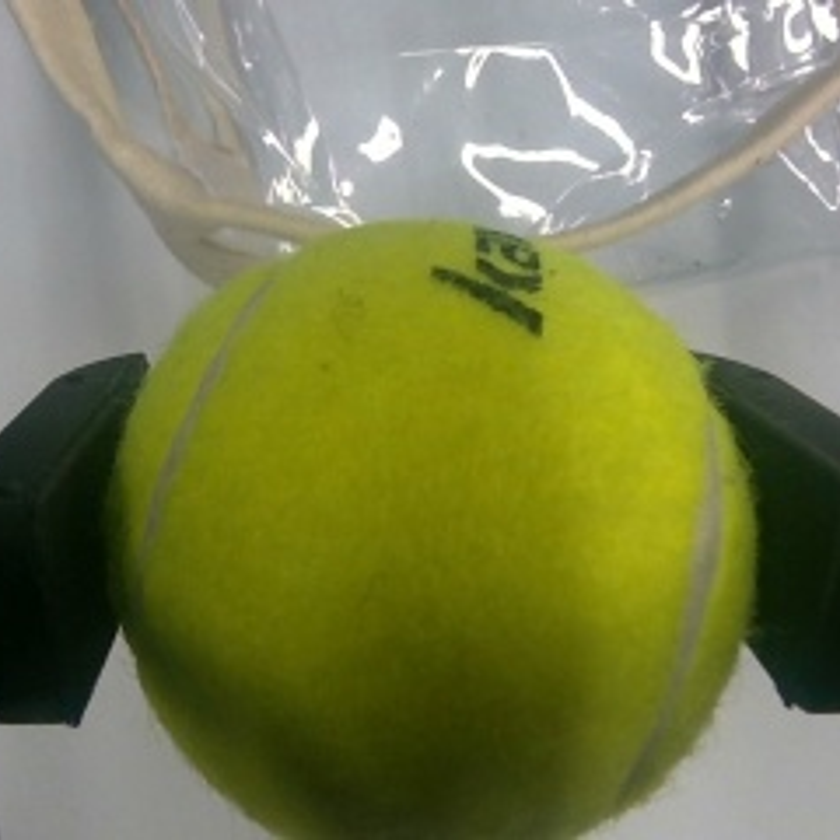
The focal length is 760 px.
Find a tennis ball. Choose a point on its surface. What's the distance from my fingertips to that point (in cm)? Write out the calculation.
Where the fingertips would meet: at (412, 464), depth ≈ 11.2 cm
Tennis ball: at (432, 530), depth ≈ 6.4 cm
Ahead = object depth - fingertip depth = 6.4 - 11.2 = -4.8 cm
Right of the fingertips ≈ -0.2 cm
Down from the fingertips ≈ 0.3 cm
Distance = √(ahead² + right² + down²) = √((-4.8)² + (-0.2)² + 0.3²) = 4.8 cm
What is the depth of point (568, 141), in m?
0.299
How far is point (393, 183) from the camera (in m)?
0.302
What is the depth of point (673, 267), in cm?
29.6
